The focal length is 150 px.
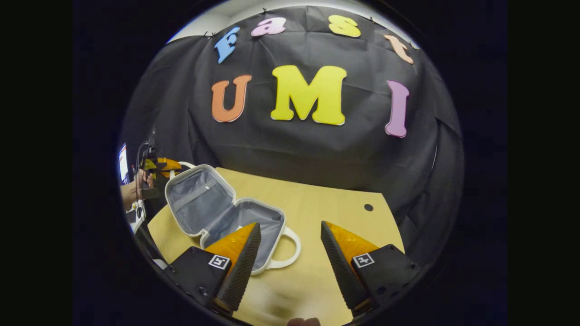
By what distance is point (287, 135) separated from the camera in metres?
0.77

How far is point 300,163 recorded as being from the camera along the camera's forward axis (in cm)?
82.9

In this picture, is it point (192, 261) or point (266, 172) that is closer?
point (192, 261)

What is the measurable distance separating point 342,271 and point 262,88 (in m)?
0.88

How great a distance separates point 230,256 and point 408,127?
91.8 cm

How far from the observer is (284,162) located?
850mm

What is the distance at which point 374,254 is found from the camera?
0.247 feet

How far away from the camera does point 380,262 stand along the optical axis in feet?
0.21

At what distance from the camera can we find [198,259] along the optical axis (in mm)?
69

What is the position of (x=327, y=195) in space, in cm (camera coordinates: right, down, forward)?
(21.5, 11.3, 76.4)

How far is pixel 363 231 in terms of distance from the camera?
1.733 ft

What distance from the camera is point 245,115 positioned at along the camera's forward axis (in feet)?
2.54

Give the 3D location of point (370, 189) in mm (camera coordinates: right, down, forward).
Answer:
(509, 86, 804)

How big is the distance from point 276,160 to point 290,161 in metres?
0.09

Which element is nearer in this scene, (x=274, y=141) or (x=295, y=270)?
(x=295, y=270)

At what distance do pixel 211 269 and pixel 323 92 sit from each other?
2.633 ft

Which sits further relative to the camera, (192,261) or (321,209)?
(321,209)
